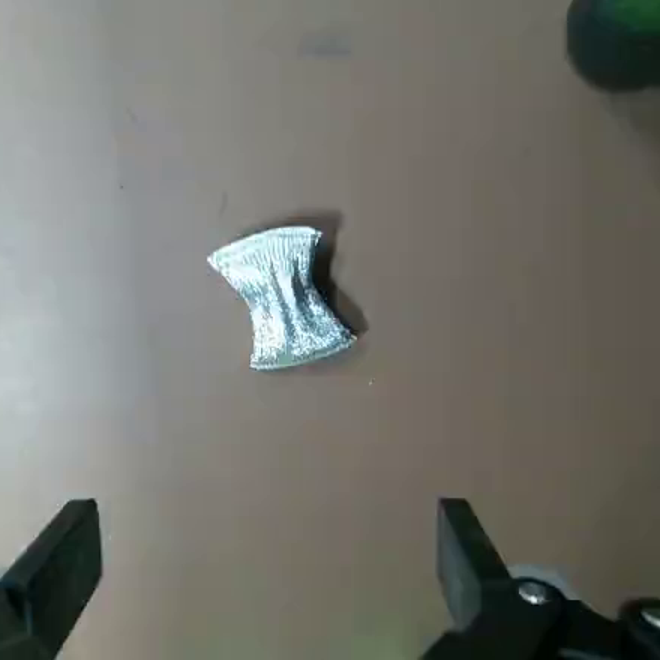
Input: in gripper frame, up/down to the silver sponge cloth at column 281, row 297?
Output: It's 2.1 cm up.
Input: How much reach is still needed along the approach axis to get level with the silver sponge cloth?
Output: 32.5 cm along the approach axis.
